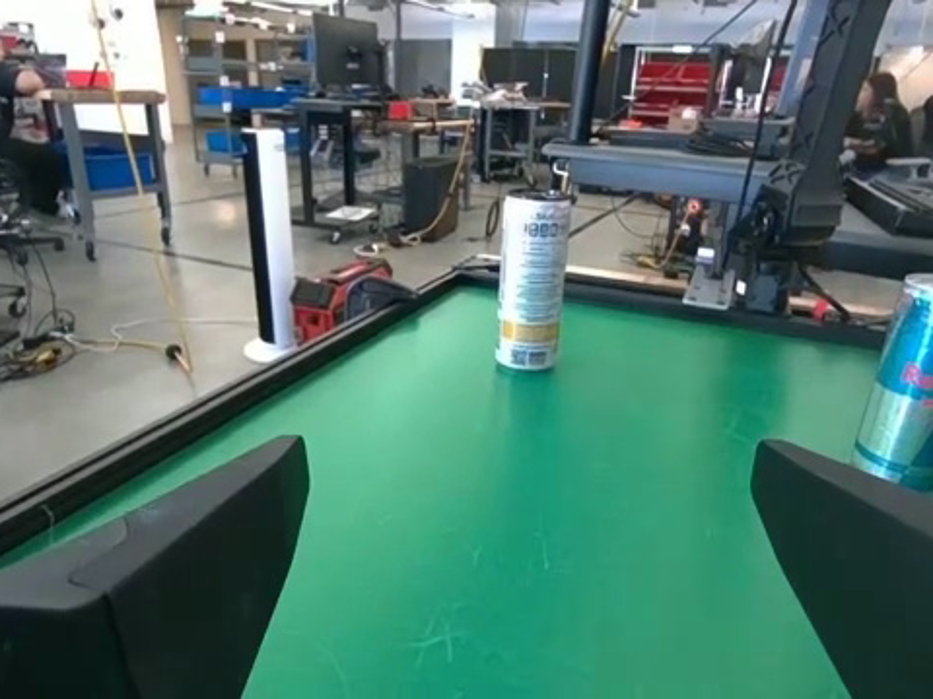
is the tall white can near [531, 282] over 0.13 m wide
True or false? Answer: false
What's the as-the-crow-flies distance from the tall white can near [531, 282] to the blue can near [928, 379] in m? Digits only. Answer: 0.287
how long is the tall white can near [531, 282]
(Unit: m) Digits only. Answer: 0.155
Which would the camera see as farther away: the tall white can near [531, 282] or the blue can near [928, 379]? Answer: tall white can
